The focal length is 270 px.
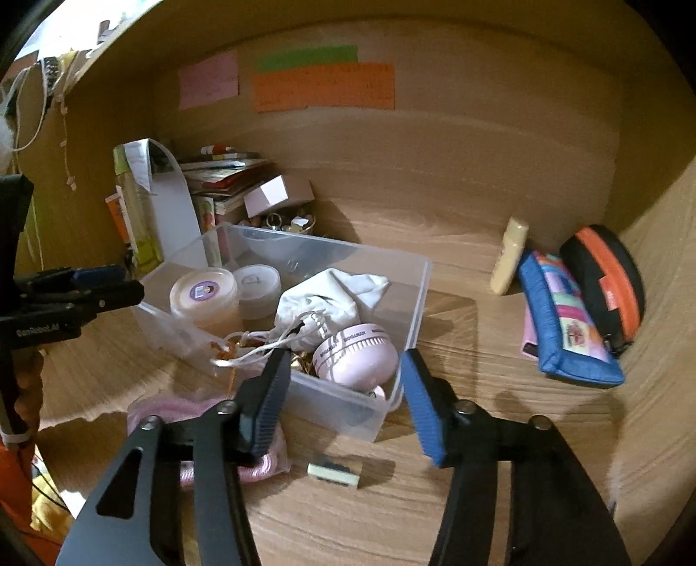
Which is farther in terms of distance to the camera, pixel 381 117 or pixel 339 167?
pixel 339 167

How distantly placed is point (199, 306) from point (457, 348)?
0.806ft

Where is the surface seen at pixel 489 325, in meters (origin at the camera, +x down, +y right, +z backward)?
(0.041, 0.167, -0.274)

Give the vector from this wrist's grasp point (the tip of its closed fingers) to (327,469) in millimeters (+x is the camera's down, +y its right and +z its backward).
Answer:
(77, -11, -13)

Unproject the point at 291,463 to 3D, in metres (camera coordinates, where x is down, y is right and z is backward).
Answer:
(0.127, -0.038, -0.164)

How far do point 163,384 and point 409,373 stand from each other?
0.775 feet

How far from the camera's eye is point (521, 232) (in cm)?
25.7

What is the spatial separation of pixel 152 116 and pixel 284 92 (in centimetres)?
31.6

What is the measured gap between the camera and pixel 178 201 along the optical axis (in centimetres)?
30.6

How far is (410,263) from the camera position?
0.254 meters

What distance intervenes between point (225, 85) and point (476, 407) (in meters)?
0.490

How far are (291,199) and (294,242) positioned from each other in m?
0.074

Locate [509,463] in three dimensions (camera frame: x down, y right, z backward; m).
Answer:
(0.138, 0.133, -0.151)

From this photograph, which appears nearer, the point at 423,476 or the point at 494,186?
the point at 423,476

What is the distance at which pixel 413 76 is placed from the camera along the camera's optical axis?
24.0 cm

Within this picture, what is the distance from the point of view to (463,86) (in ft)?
0.742

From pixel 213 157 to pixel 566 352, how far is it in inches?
19.44

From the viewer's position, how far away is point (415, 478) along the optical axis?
15.4 centimetres

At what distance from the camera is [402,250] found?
0.384 m

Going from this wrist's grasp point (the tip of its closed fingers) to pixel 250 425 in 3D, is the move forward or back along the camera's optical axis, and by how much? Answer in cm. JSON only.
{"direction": "back", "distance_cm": 6.0}

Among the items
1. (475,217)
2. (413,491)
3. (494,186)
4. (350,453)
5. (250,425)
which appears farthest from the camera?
(475,217)

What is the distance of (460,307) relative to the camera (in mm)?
301

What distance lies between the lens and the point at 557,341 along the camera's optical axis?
17.6cm

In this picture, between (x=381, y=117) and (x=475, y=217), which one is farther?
(x=475, y=217)

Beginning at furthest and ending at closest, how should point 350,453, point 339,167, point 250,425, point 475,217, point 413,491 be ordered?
point 339,167, point 475,217, point 350,453, point 413,491, point 250,425

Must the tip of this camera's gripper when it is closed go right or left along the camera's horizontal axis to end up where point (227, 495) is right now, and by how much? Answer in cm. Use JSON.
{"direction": "left", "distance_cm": 2.7}

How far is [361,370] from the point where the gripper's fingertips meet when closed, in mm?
46
